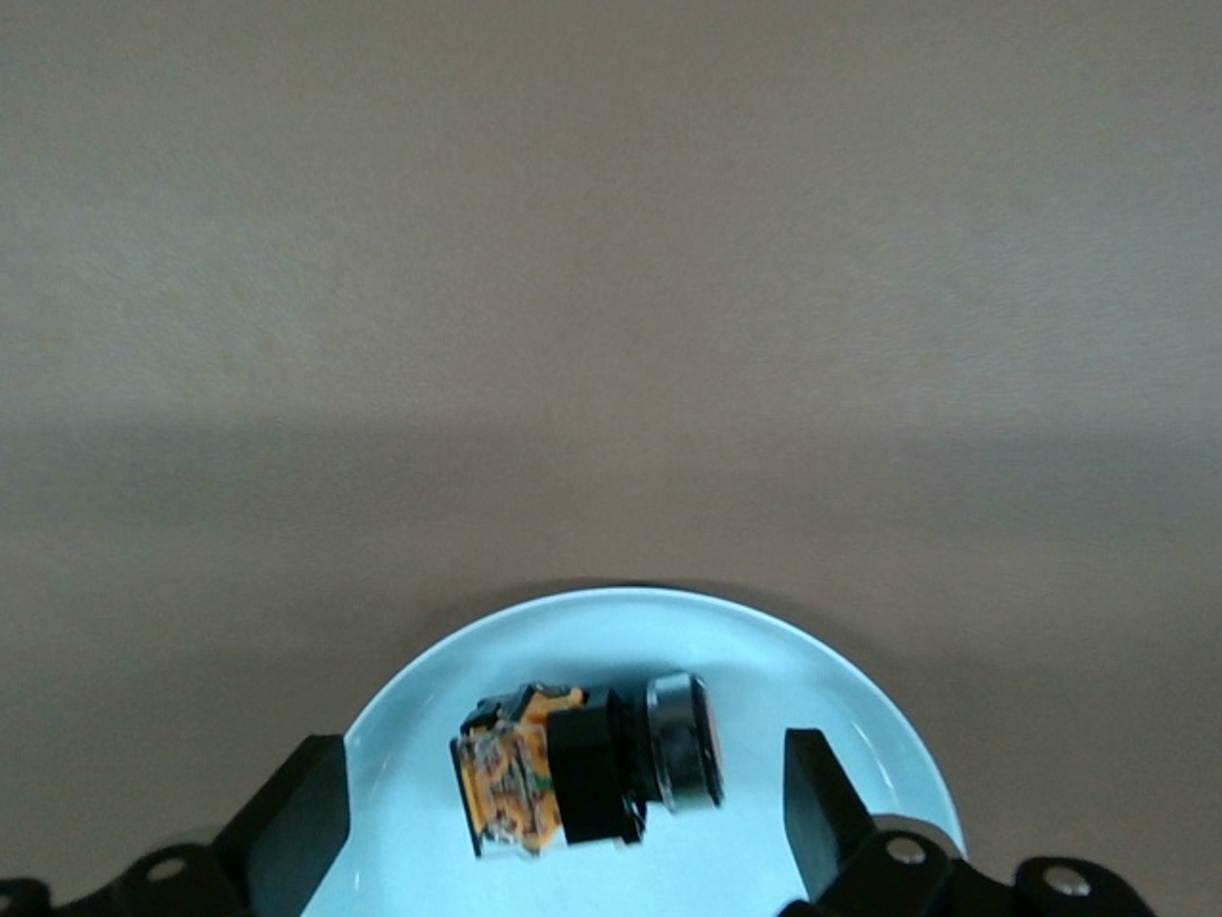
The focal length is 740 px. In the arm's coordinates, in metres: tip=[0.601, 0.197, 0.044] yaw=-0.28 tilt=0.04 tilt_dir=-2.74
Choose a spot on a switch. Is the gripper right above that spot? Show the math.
Switch: at (583, 763)
Where the gripper would land: (587, 662)
Gap right in the picture ≈ 0.001 m
Gap up in the picture ≈ -0.014 m
Picture right, in the arm's axes = (cos(yaw), sin(yaw)) = (cos(-0.28), sin(-0.28)) = (0.961, -0.276)
Picture up, in the arm's axes = (-sin(yaw), cos(yaw)) = (0.276, 0.961)
Move = gap right × picture right + gap up × picture up = 0.001 × (0.961, -0.276) + (-0.014) × (0.276, 0.961) = (-0.003, -0.014) m
Goal = tip + move = (0.601, 0.197) + (-0.003, -0.014) = (0.598, 0.183) m
Length of the move = √((-0.003)² + (-0.014)²) = 0.014 m
Lined up (within 0.02 m)? 0.014 < 0.02, so yes
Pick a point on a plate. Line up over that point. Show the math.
Plate: at (839, 698)
Where the gripper would land: (587, 662)
Gap right in the picture ≈ 0.071 m
Gap up in the picture ≈ -0.009 m
Picture right, in the arm's axes = (cos(yaw), sin(yaw)) = (cos(-0.28), sin(-0.28)) = (0.961, -0.276)
Picture up, in the arm's axes = (-sin(yaw), cos(yaw)) = (0.276, 0.961)
Move = gap right × picture right + gap up × picture up = 0.071 × (0.961, -0.276) + (-0.009) × (0.276, 0.961) = (0.066, -0.028) m
Goal = tip + move = (0.601, 0.197) + (0.066, -0.028) = (0.667, 0.169) m
Length of the move = √(0.066² + (-0.028)²) = 0.072 m
Lined up before the move (within 0.02 m)? 0.072 ≥ 0.02, so no
